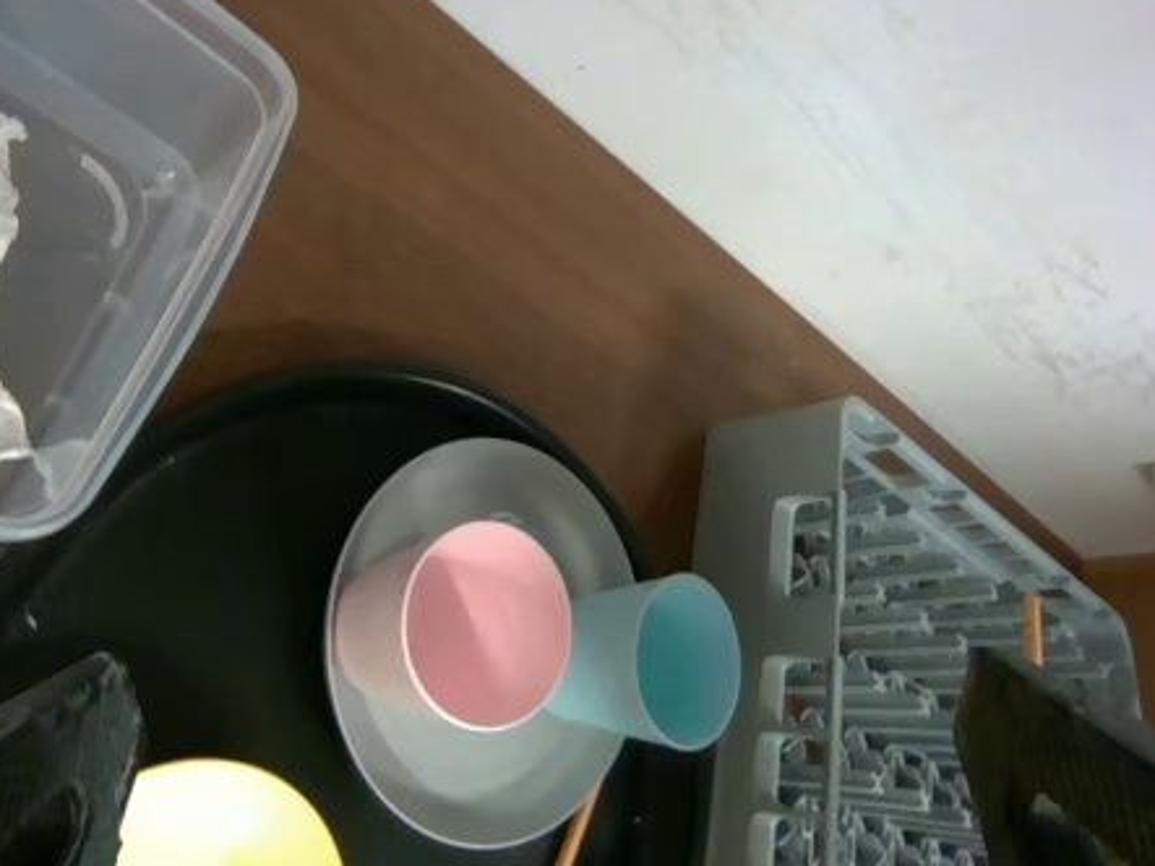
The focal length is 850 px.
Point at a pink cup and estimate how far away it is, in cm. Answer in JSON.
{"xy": [452, 629], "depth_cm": 33.3}
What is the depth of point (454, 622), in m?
0.334
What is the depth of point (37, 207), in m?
0.328
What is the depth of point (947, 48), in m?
0.480
